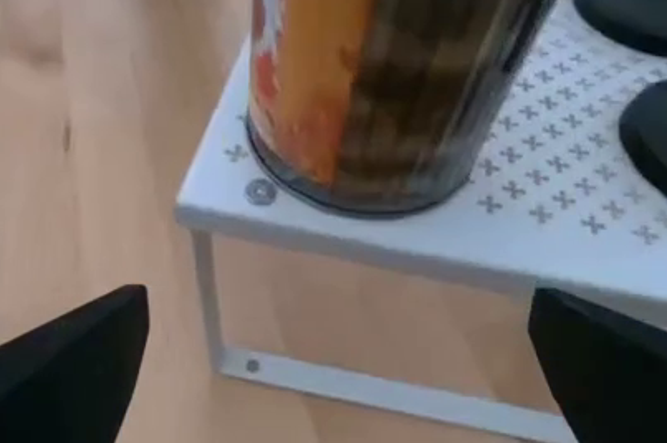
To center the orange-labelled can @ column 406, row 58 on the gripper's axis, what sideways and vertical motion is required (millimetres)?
Right 13 mm, then up 48 mm.
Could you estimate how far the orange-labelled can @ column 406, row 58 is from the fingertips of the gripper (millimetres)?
55 mm.
